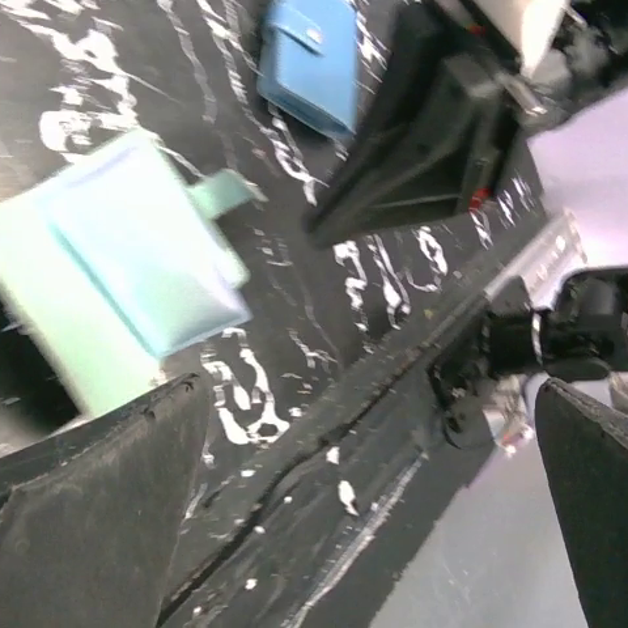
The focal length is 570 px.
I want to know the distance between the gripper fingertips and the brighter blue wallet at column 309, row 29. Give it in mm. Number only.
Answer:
333
